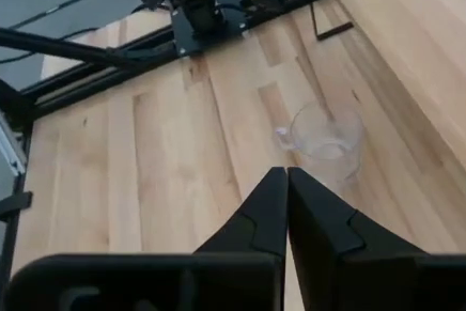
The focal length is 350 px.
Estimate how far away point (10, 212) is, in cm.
51.5
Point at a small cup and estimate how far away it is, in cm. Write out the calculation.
Pixel: (322, 135)
Endpoints: (300, 111), (359, 169)
Apparent size = √((359 - 300)² + (169 - 111)²) = 83 px
Actual size ≈ 11.0 cm
Distance = focal length × actual size / apparent size = 350 × 11.0 / 83 = 46.4 cm
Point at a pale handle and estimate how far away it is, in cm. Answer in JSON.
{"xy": [284, 138], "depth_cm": 45.9}
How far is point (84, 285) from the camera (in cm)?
3.6
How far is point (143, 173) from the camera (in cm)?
49.1
